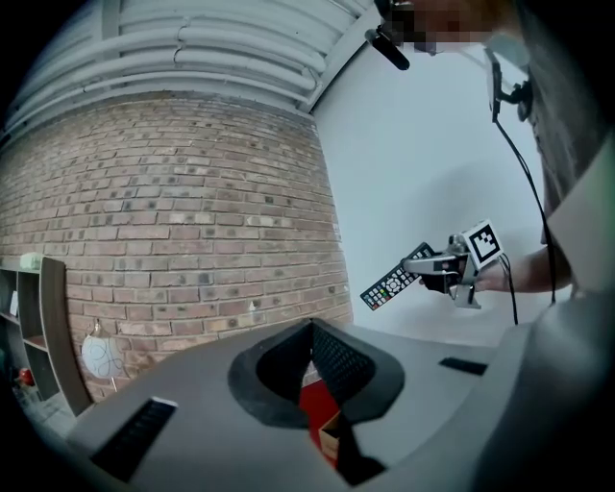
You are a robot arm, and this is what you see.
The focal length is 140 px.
Question: What distance is pixel x=375, y=220 from the camera at? Answer in centimetres. Round it. Just the number.
Answer: 67

Question: Who's closer to the camera, pixel x=360, y=126 or pixel x=328, y=116?
Answer: pixel x=360, y=126

Question: what is distance of pixel x=272, y=168 to the camera
Answer in centimetres. Round it. Just the number.
Answer: 73

Question: How far is pixel x=375, y=220 away from pixel x=272, y=168? Answer in centimetres. Round it. Just the number.
Answer: 61

